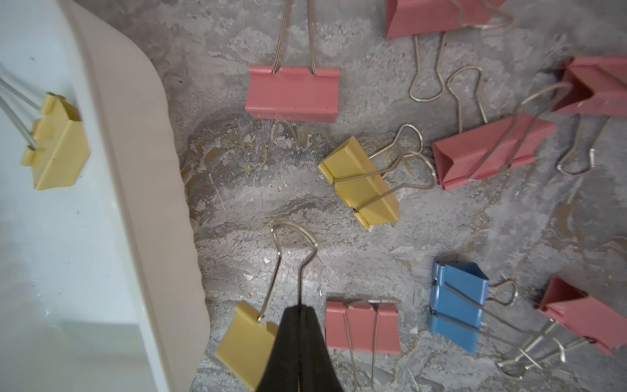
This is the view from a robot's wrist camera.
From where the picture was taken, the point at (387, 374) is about 177mm away.
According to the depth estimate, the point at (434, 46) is 124mm from the camera.
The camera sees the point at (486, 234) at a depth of 146mm.
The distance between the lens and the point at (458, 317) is 144mm.
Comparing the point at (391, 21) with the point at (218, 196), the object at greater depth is the point at (218, 196).
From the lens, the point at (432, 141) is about 135mm away.
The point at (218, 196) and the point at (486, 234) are 183mm apart.
